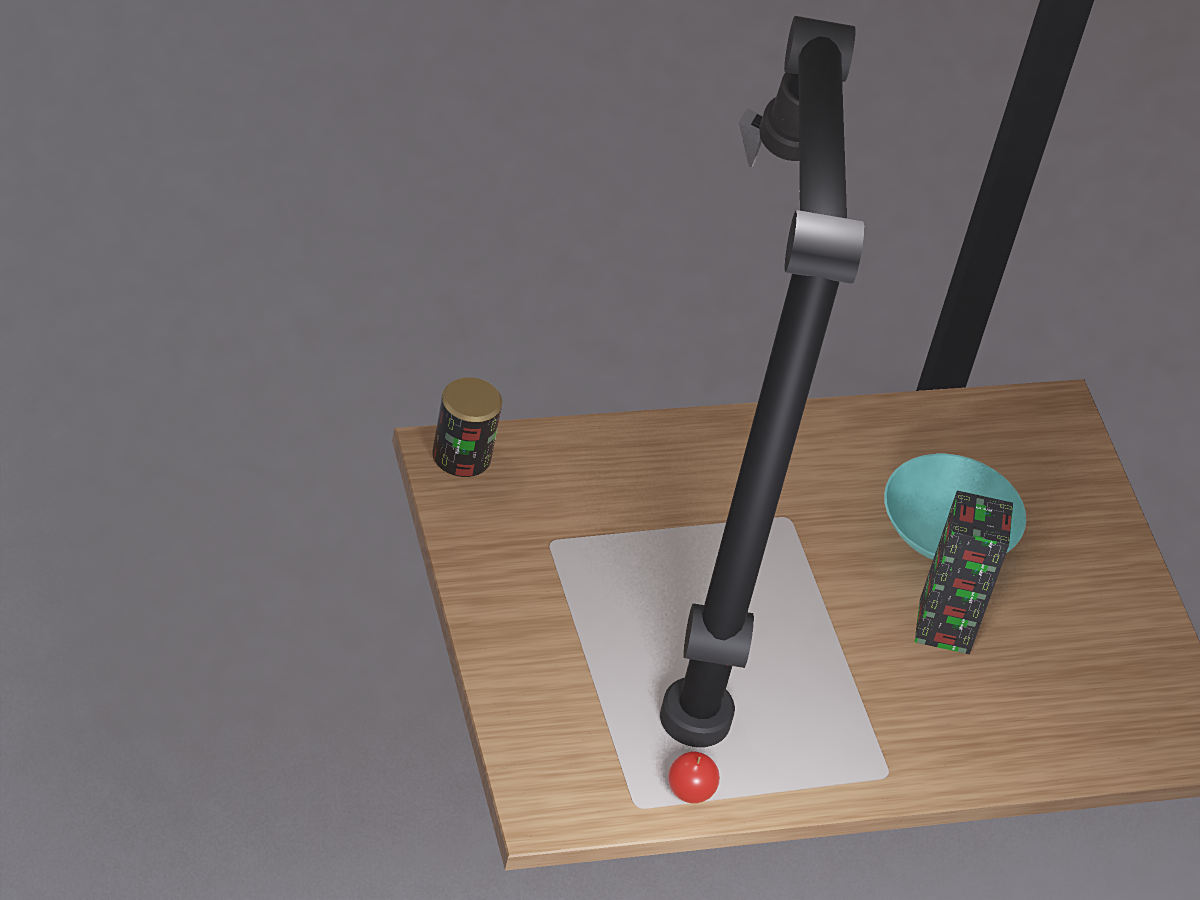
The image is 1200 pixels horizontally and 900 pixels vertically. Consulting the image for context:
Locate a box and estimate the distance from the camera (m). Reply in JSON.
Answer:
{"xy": [963, 572], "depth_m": 4.151}

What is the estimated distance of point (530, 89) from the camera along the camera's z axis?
6245 mm

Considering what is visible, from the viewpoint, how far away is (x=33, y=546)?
5.355 m

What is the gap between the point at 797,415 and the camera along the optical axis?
12.211 feet

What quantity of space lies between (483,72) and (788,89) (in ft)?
7.424

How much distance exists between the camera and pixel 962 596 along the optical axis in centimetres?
418.1

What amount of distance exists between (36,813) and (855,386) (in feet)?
5.321

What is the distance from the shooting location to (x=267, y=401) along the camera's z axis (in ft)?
18.486

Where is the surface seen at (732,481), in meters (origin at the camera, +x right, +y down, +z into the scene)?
(0.166, 0.039, 4.389)

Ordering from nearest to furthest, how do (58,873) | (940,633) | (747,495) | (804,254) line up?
(804,254), (747,495), (940,633), (58,873)

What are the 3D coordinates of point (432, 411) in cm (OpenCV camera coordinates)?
(-27.2, -6.2, 567.5)

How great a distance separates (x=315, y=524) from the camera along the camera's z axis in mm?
5473

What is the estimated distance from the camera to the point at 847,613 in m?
4.269

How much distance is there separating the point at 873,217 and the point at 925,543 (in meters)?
1.869

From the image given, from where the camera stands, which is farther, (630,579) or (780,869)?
(780,869)

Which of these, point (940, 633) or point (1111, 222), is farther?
point (1111, 222)

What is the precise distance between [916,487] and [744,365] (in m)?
1.472

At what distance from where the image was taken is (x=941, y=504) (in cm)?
441.1
